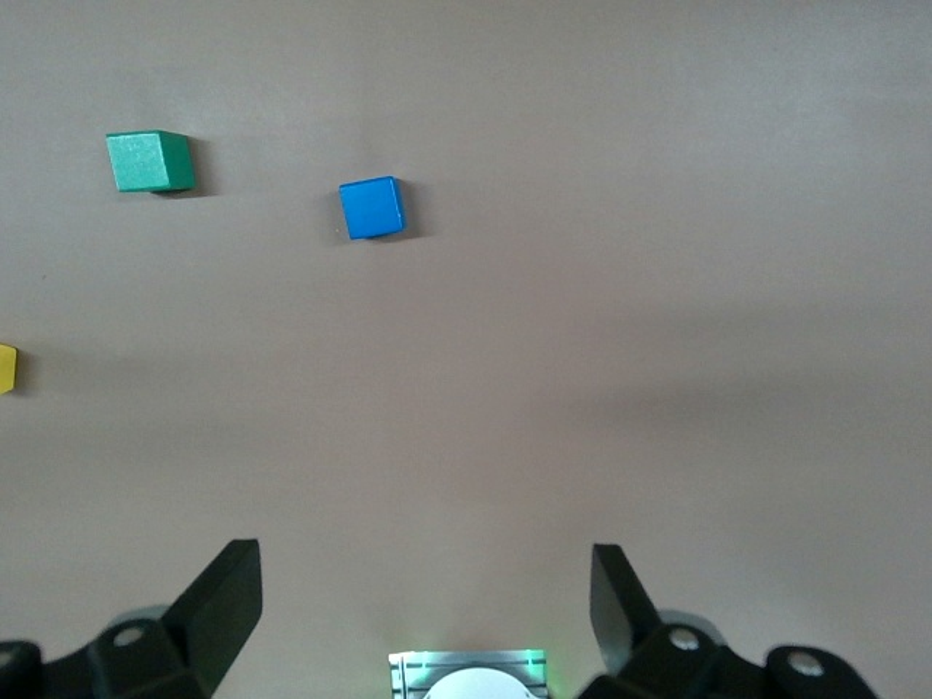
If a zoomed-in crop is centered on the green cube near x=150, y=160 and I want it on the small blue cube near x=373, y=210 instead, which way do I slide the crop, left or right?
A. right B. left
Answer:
A.
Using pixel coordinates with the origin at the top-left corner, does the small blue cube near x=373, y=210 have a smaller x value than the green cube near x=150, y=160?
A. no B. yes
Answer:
A.
